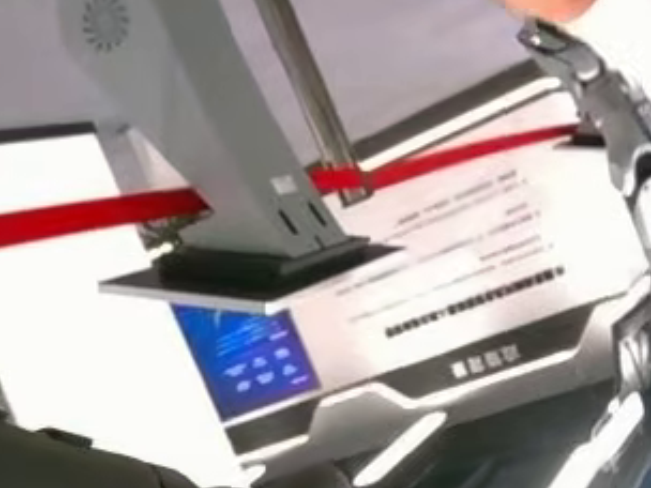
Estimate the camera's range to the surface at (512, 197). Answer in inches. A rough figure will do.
That's 313 inches.

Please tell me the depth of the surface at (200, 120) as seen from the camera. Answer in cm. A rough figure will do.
I'd say 156 centimetres.

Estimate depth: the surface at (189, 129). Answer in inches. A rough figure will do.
I'd say 62 inches.

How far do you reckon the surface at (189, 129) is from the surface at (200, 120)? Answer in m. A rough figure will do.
Straight line: 0.03 metres.

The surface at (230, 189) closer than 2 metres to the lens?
Yes.

